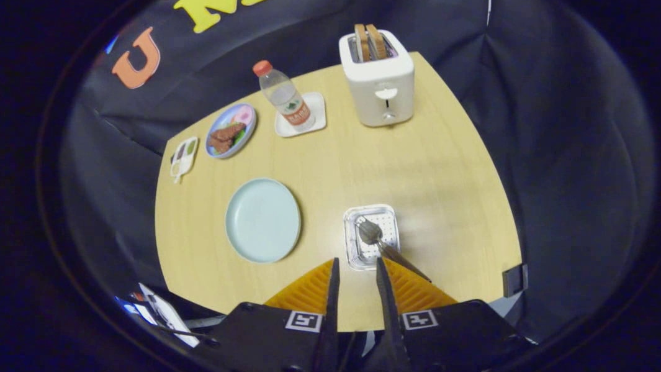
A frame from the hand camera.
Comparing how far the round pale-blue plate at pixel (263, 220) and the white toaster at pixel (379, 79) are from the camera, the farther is the round pale-blue plate.
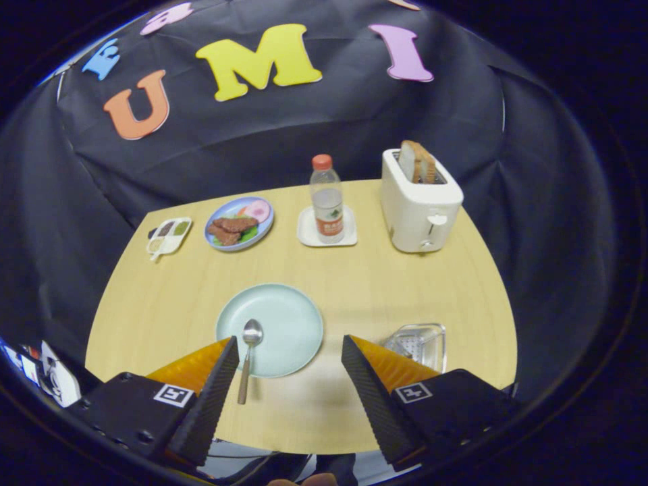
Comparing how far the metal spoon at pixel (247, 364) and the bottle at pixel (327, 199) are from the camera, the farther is the bottle.
